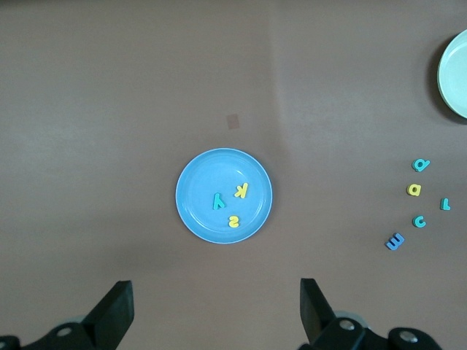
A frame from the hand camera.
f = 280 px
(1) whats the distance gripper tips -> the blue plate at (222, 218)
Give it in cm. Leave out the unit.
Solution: 43.9
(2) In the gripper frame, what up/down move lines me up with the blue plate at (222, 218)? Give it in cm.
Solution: down 6.2
